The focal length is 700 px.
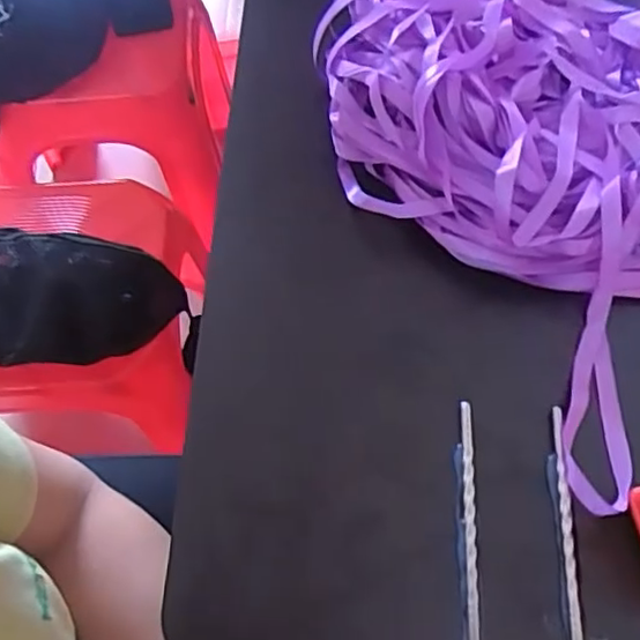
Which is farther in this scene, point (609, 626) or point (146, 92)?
point (146, 92)

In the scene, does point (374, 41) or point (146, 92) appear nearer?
point (374, 41)

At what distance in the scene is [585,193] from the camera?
15.59 inches

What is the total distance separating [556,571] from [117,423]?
52.6 cm

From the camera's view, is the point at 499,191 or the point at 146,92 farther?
the point at 146,92

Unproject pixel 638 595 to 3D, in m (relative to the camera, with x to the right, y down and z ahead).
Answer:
(0.157, 0.137, 0.357)

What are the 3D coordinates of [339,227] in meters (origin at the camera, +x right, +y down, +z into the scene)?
(0.012, -0.060, 0.450)

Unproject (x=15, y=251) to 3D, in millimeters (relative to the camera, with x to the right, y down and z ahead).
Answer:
(-302, -68, 676)

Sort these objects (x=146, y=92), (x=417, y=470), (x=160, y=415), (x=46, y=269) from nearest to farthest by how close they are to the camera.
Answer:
(x=417, y=470) → (x=46, y=269) → (x=160, y=415) → (x=146, y=92)

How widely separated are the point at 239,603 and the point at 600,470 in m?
0.196

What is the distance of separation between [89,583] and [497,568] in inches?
8.78

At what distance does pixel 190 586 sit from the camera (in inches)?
13.50

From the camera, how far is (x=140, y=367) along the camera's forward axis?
2.396 ft

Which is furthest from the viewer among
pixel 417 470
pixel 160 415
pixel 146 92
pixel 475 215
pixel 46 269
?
pixel 146 92

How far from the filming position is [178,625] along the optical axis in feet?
1.097

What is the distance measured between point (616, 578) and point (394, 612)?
11.3cm

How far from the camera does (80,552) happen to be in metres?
0.392

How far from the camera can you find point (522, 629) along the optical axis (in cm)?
34.8

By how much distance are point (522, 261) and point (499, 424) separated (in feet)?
0.320

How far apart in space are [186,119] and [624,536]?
0.757 m

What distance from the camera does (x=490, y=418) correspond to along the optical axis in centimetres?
39.1

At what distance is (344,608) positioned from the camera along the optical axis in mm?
343

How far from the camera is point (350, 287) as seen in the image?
0.433 metres
